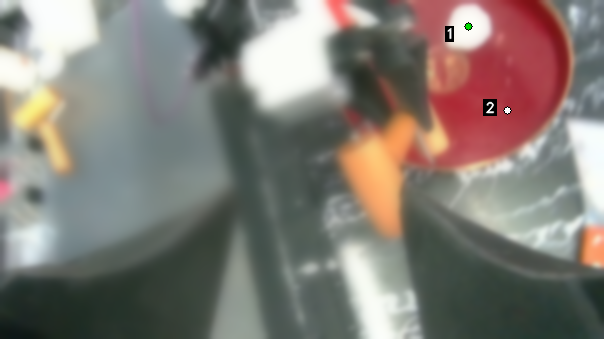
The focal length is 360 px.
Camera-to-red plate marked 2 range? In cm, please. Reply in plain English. 45.4 cm or so.
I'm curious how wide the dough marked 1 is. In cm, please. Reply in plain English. Something like 5.7 cm.
